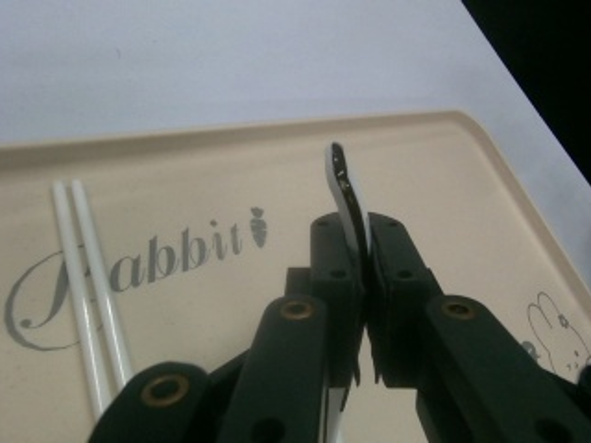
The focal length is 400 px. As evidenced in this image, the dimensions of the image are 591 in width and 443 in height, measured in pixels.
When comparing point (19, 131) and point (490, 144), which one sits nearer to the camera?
point (19, 131)

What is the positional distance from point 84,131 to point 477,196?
0.868 feet

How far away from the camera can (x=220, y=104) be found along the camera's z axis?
207 mm

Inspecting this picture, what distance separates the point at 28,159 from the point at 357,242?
0.118 meters

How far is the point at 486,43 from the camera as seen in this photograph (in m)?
0.497

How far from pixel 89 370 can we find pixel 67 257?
0.037 m

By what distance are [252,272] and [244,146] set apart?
0.212 ft

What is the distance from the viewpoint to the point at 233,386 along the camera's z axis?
0.065m

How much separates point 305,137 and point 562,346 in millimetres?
234

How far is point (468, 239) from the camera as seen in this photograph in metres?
0.269

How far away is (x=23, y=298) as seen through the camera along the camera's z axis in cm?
12.5

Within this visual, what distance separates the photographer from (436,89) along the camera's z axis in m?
0.356

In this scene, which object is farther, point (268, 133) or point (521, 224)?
point (521, 224)

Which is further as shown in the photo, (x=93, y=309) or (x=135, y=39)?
(x=135, y=39)

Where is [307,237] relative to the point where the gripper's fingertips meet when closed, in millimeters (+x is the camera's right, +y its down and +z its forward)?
(-10, 1, 83)

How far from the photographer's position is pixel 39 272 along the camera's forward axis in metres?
0.130

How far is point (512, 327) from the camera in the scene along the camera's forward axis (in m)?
0.252

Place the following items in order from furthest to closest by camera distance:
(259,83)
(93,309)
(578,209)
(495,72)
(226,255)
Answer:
1. (495,72)
2. (578,209)
3. (259,83)
4. (226,255)
5. (93,309)

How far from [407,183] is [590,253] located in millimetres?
256

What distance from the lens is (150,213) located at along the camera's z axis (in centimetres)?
15.8

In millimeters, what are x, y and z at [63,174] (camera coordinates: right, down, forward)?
(-83, -17, 147)

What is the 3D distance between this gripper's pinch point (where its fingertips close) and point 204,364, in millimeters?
73

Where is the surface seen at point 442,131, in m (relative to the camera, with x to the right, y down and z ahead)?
(0.119, -0.072, 0.316)

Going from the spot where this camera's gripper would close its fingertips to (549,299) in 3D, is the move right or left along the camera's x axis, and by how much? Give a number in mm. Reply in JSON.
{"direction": "right", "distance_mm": 176}

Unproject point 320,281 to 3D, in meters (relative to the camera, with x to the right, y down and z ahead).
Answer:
(0.005, 0.012, 0.078)

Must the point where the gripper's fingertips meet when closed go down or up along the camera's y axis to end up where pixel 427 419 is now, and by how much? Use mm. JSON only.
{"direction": "down", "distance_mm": 30}

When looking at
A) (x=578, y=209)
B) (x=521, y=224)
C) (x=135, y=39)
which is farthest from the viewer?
(x=578, y=209)
